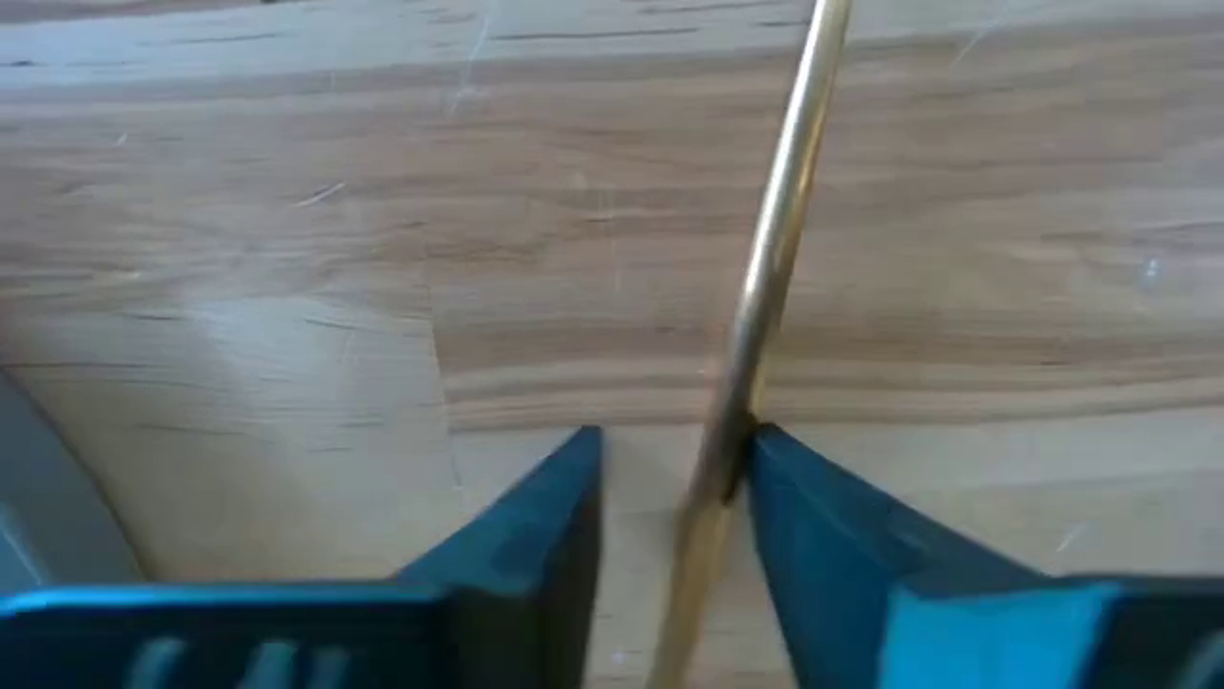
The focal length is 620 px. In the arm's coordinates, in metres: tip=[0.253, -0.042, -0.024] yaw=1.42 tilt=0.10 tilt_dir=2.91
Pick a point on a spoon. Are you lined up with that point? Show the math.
Spoon: pixel (765, 288)
Spot straight below the gripper: (681, 452)
Gap right in the picture: about 0.012 m
Gap up in the picture: about 0.030 m
Picture right, in the arm's axes = (cos(yaw), sin(yaw)) = (cos(1.42), sin(1.42)) = (0.150, 0.989)
Picture up, in the arm's axes = (-sin(yaw), cos(yaw)) = (-0.989, 0.150)
Move = gap right * picture right + gap up * picture up = 0.012 * (0.150, 0.989) + 0.030 * (-0.989, 0.150) = (-0.028, 0.016) m
New position = tip + move = (0.253, -0.042) + (-0.028, 0.016) = (0.225, -0.026) m
Length of the move = sqrt((-0.028)^2 + 0.016^2) = 0.032 m
Lined up (within 0.02 m)? 0.032 >= 0.02, so no
